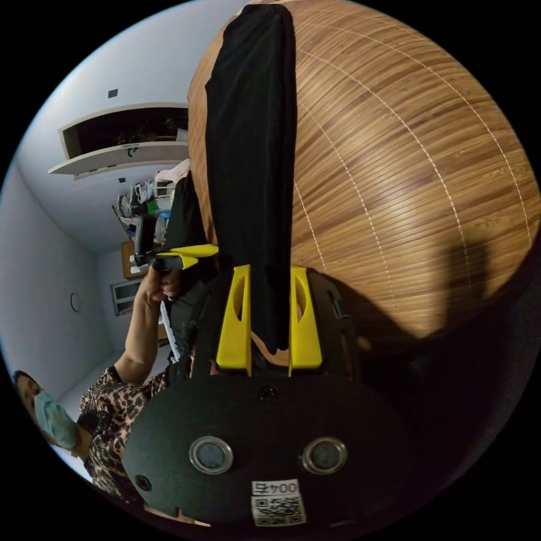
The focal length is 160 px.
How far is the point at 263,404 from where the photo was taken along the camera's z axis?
0.04 m
